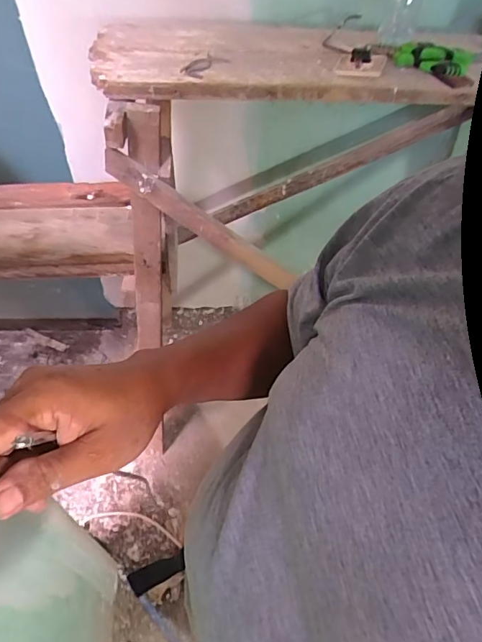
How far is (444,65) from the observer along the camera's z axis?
77.7 centimetres

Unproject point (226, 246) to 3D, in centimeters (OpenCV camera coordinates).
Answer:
(-2.8, -14.7, 91.4)

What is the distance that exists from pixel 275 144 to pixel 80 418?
116.8 centimetres

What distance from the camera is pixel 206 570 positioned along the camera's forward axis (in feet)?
1.218

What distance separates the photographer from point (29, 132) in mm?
1383

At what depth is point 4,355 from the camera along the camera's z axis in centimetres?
185.2

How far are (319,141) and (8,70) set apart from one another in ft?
2.736

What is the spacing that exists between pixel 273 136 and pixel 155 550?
1.219 meters

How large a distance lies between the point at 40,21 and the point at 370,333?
111.1cm

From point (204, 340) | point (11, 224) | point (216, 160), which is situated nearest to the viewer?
point (204, 340)

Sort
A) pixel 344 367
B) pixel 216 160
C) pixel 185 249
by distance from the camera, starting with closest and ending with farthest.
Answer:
1. pixel 344 367
2. pixel 216 160
3. pixel 185 249

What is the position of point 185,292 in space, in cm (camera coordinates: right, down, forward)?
(-20.8, -10.9, 174.2)

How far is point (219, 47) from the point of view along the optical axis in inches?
33.40

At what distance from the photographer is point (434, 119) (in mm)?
1105

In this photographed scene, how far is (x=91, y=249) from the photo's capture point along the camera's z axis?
3.336ft

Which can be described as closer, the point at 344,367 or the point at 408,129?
the point at 344,367

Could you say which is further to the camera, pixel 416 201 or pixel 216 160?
pixel 216 160

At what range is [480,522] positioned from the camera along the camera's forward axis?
7.81 inches

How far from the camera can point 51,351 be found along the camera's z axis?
1871 mm

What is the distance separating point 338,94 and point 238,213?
1.816ft

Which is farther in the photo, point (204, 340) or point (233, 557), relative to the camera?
point (204, 340)

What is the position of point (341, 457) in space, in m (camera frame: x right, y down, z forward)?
(0.057, 0.078, 0.264)

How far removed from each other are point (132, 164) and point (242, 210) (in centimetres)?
53.0
